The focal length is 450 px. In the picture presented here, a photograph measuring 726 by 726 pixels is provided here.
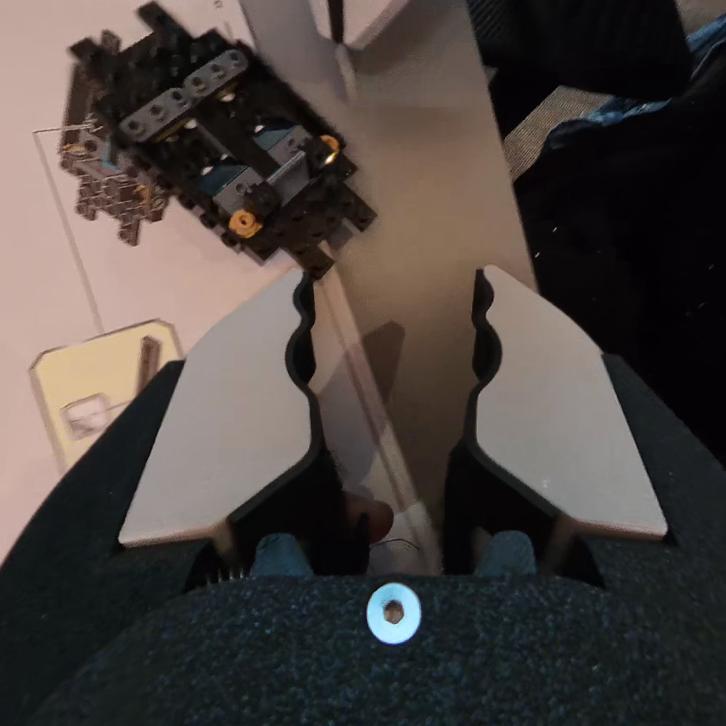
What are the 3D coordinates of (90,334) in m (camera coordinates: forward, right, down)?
(0.133, -0.076, -0.010)

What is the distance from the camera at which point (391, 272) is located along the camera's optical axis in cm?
16.7

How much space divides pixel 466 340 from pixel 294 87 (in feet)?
0.384

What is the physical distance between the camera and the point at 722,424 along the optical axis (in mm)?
178

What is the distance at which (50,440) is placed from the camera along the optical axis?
0.129m

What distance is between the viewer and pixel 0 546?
4.93 inches

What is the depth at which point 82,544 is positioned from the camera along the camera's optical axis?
0.068 metres

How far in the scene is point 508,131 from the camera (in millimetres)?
345

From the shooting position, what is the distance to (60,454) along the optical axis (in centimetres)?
13.0

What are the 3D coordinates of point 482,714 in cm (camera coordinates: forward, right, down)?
(4.7, 1.2, 3.3)

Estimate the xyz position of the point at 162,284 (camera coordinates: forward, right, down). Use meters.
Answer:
(0.139, -0.060, -0.025)

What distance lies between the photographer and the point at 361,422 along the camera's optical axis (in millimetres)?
158

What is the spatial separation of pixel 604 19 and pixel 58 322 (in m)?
0.333

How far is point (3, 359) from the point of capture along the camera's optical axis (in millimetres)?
126
